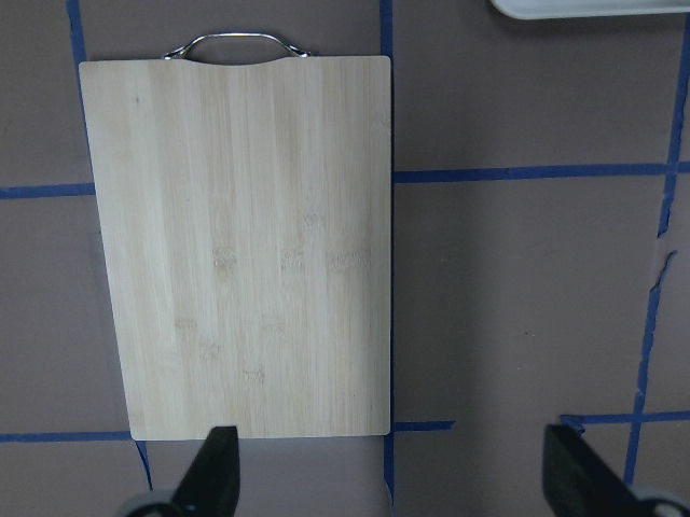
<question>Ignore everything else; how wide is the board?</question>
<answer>About 24.3 cm across.</answer>
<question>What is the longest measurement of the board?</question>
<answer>Around 35.1 cm long.</answer>
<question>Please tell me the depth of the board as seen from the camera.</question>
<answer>41.8 cm, roughly.</answer>
